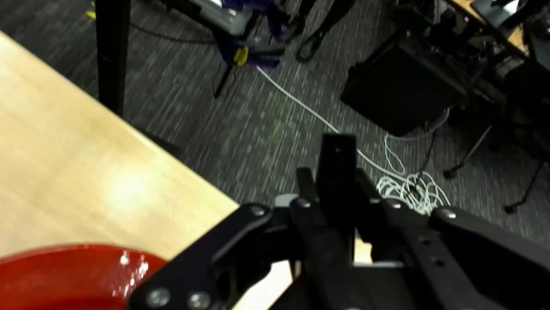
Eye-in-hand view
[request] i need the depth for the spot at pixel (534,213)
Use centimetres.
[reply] Roughly 249 cm.
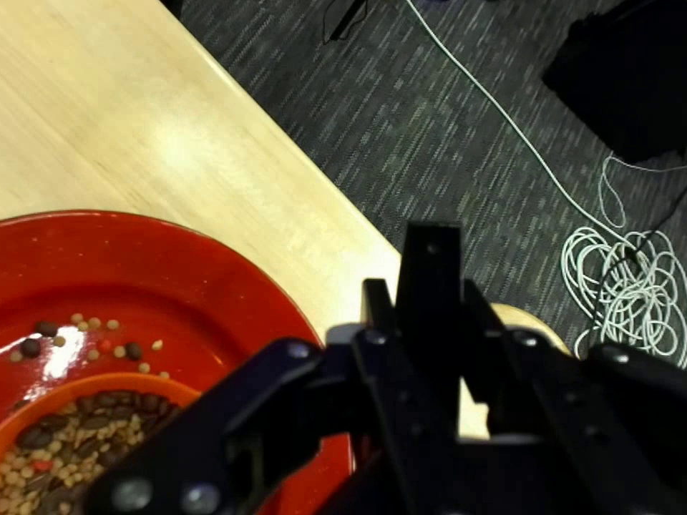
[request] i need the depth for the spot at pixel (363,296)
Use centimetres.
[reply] Roughly 16 cm.
